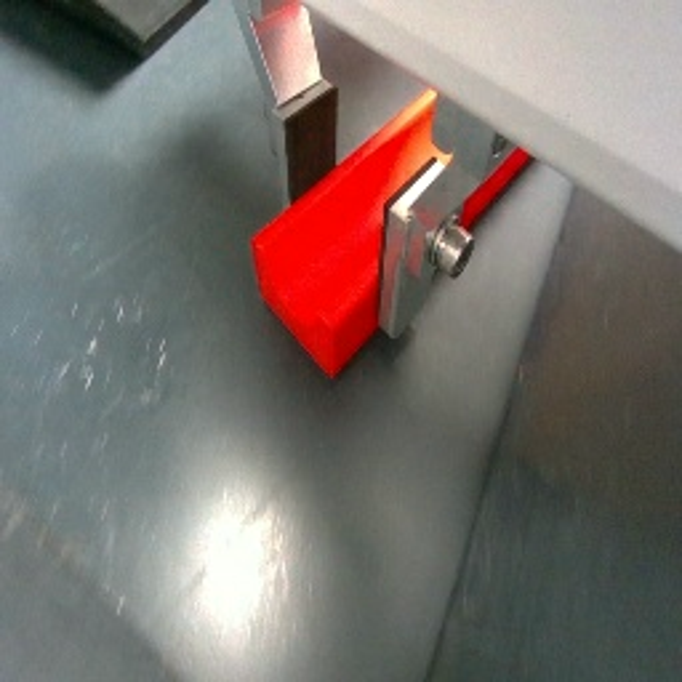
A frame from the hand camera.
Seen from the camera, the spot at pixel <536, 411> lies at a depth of 12 cm.
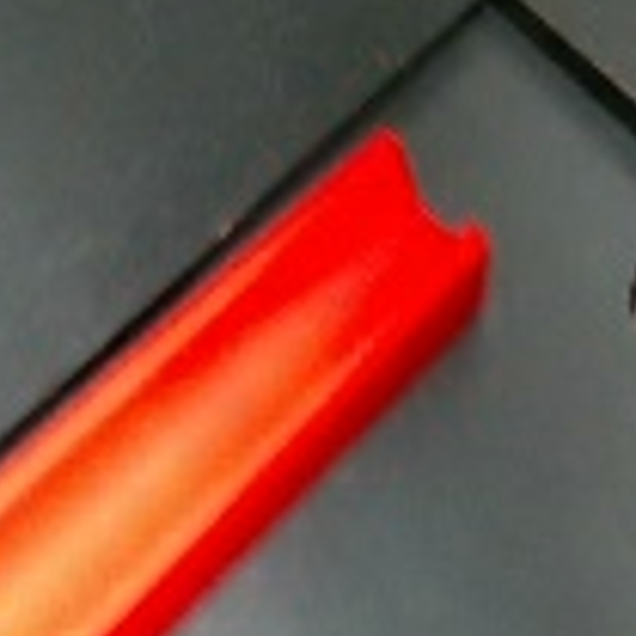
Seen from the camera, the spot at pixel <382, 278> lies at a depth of 24 cm.
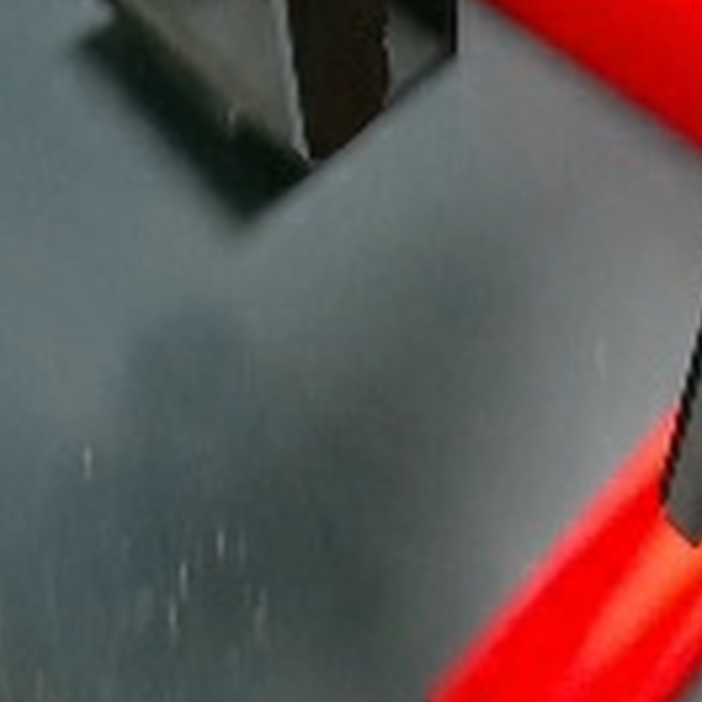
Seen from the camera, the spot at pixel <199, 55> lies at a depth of 30 cm.
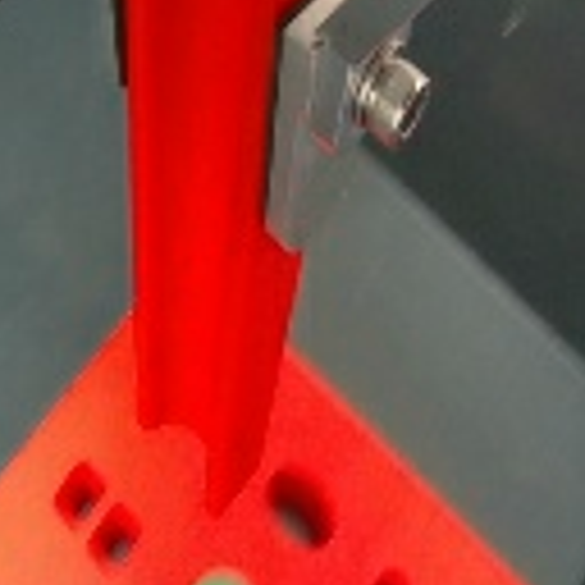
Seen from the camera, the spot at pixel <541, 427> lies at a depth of 46 cm.
